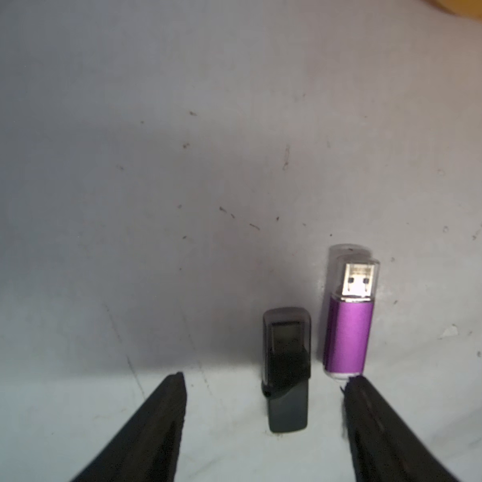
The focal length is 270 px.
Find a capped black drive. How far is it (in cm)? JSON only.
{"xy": [286, 368], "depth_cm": 10.9}
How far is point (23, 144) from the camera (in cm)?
9.0
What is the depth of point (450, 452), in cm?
13.8
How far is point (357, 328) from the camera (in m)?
0.109
